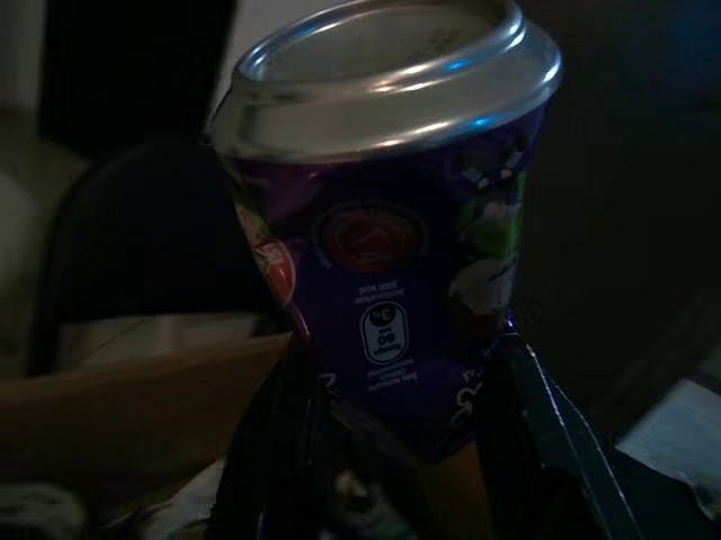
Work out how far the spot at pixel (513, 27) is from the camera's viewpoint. Roughly 6.3 cm.
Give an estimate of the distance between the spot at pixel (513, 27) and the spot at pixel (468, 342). That's roughly 4.8 cm.
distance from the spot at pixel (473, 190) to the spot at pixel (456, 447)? roughly 5.8 cm
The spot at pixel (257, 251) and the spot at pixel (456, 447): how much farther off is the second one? Around 2.6 cm, I think.
